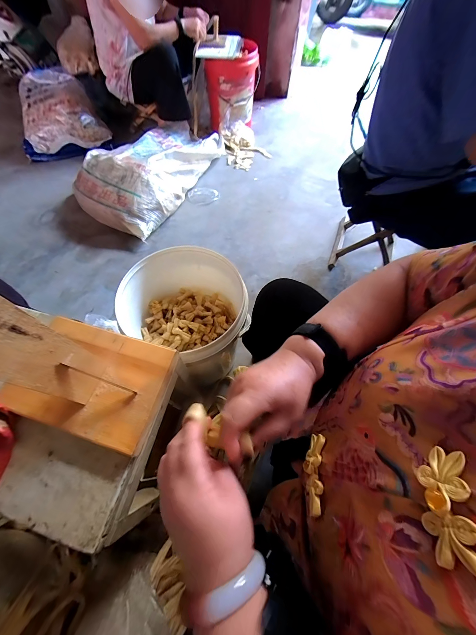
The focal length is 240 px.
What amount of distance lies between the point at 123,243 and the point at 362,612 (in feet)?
4.177

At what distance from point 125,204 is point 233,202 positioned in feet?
1.726

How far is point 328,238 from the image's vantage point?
1.173m

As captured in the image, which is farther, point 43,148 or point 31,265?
point 43,148

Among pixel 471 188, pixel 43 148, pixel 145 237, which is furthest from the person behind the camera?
pixel 43 148

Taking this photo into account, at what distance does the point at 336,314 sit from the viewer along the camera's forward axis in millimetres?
303

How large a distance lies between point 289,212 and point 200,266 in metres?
0.790

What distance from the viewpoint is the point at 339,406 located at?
25.6 cm

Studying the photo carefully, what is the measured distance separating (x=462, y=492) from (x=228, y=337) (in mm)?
424

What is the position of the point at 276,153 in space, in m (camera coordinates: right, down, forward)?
(0.240, -1.023, 1.523)

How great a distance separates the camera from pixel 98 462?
0.314m

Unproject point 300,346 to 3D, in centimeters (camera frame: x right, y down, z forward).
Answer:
(7.3, 3.3, 28.4)

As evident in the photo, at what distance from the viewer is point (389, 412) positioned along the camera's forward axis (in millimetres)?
194

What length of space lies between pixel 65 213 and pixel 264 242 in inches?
41.51

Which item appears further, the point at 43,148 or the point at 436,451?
the point at 43,148

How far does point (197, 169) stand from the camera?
133.8 centimetres

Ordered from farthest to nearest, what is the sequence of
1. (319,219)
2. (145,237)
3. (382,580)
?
(319,219) > (145,237) > (382,580)

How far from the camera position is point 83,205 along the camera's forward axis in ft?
3.678

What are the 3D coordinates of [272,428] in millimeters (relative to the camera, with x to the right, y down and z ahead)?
(35, 112, 248)

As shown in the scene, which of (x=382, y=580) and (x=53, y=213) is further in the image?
(x=53, y=213)

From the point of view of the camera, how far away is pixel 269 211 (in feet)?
4.147

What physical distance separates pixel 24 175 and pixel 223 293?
5.077 ft

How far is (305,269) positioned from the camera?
1.071m
